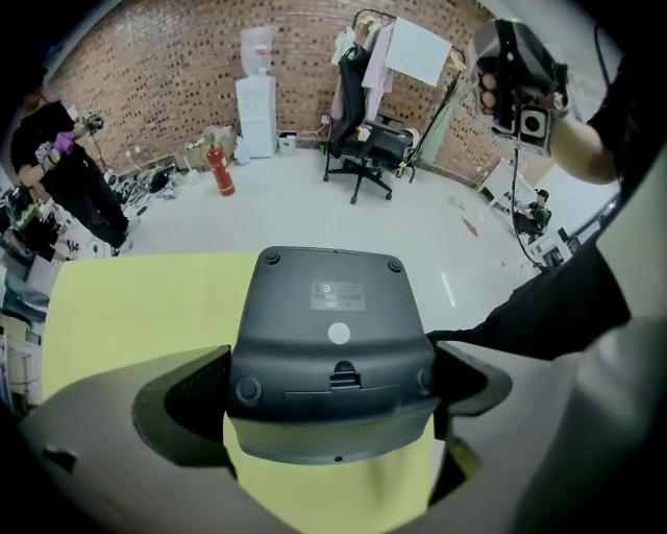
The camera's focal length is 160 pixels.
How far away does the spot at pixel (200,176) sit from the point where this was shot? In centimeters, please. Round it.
The distance from the camera to the spot at pixel (200,176) is 122 centimetres.
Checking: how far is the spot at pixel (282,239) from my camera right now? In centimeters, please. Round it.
The z-distance from the camera to the spot at pixel (282,239) is 102 centimetres.
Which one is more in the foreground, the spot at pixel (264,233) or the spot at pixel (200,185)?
When the spot at pixel (264,233) and the spot at pixel (200,185) are compared by distance to the camera, the closer is the spot at pixel (264,233).
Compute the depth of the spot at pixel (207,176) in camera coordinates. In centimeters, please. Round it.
The spot at pixel (207,176) appears at a camera distance of 123 centimetres.
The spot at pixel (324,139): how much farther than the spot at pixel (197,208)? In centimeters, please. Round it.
The spot at pixel (324,139) sits deeper in the scene than the spot at pixel (197,208), by 54 centimetres.
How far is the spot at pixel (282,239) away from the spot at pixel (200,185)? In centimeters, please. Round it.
As the crow flies, the spot at pixel (282,239) to the spot at pixel (200,185) is 119 centimetres.
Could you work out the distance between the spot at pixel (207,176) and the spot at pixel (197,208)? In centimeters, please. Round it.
Straight-line distance, the spot at pixel (207,176) to the spot at pixel (197,208): 49 centimetres.
